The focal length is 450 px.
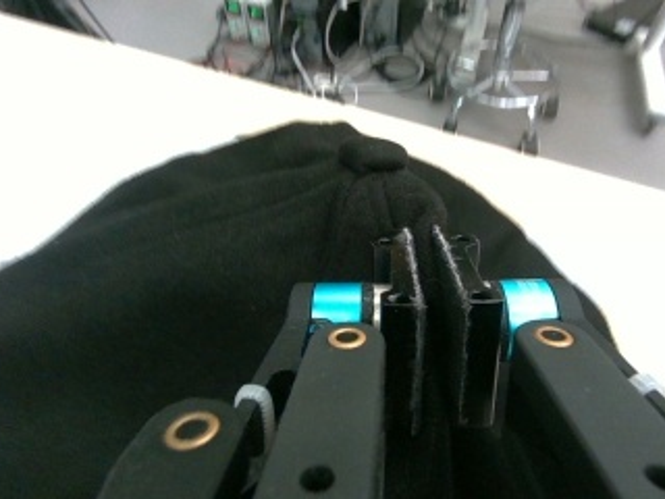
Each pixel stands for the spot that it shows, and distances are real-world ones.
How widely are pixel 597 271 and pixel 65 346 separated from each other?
9.44 inches

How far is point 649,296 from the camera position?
0.719ft

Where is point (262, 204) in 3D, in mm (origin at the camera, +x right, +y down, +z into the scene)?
(-28, -18, 189)

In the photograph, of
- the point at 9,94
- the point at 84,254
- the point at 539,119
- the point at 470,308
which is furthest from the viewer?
the point at 539,119

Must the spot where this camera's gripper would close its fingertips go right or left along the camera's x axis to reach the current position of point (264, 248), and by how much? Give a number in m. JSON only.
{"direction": "left", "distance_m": 0.045}

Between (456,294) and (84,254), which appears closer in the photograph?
(456,294)

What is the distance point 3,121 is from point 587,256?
0.368 meters

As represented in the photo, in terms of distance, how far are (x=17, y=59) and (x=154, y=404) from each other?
1.085 feet

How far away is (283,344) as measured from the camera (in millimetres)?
77

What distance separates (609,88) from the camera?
1435 millimetres

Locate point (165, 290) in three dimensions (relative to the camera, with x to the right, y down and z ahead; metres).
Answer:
(-0.060, 0.015, 0.170)

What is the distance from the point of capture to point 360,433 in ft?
0.172

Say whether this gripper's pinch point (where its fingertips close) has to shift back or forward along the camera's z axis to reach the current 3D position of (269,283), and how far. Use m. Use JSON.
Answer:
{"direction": "forward", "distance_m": 0.061}

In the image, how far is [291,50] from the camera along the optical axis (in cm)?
157.8

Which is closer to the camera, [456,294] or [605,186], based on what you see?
[456,294]

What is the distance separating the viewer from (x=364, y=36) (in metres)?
1.616

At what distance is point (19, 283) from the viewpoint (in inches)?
6.99

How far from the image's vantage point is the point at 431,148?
290mm

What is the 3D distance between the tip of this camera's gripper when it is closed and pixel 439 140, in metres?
0.209

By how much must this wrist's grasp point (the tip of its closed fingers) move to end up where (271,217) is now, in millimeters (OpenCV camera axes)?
(-43, -19, 72)

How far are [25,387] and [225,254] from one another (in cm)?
7.5

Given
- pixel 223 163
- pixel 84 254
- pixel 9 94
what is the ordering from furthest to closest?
pixel 9 94 → pixel 223 163 → pixel 84 254

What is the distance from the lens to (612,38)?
5.249 ft

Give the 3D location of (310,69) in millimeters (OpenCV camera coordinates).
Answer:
(-74, -634, 1603)

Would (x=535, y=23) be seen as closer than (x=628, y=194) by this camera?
No

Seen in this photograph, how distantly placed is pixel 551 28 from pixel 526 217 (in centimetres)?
182.9

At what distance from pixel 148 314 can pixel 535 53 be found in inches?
68.85
